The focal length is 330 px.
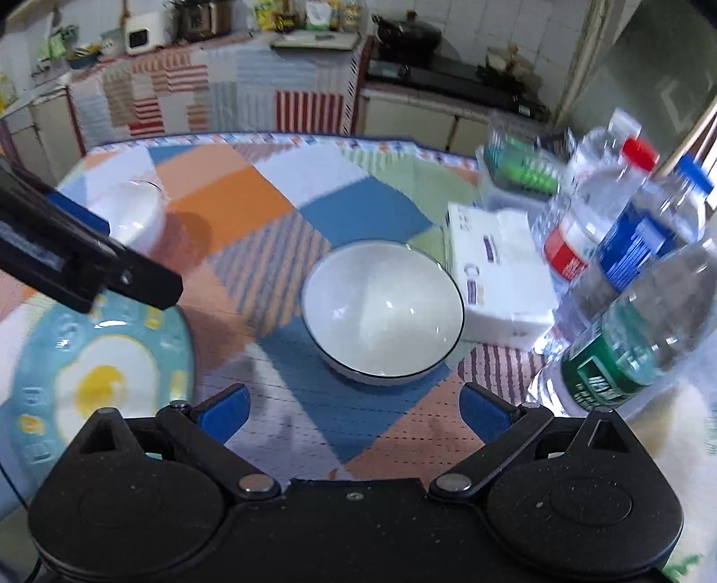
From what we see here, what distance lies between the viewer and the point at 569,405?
0.203 metres

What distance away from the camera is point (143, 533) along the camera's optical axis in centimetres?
3.7

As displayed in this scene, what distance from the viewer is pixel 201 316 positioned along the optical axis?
283 mm

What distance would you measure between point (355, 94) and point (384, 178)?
2.656 ft

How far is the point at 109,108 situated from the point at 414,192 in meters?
1.460

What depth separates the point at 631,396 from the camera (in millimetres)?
159

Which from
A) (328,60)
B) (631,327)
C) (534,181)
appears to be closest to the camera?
(631,327)

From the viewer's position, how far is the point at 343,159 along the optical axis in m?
0.439

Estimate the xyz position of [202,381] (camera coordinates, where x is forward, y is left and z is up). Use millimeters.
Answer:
(250, 125, -57)

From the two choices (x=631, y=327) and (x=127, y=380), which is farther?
(x=127, y=380)

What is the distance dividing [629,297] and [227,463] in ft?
0.710

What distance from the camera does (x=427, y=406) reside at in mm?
255

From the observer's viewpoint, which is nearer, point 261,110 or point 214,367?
point 214,367

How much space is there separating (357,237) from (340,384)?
0.542ft

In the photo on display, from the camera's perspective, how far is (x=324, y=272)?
0.827 feet

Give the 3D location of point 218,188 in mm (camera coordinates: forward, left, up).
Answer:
(386, 177, 160)

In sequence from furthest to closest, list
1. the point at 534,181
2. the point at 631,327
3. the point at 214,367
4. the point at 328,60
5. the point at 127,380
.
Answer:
the point at 328,60, the point at 534,181, the point at 214,367, the point at 127,380, the point at 631,327

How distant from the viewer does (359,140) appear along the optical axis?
0.475m

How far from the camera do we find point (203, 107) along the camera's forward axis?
3.339ft

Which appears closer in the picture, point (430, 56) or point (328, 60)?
point (328, 60)

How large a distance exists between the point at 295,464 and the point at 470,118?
1.219 metres

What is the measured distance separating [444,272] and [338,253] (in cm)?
8.5

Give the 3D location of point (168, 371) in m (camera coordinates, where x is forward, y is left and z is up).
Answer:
(0.217, 0.137, -0.044)
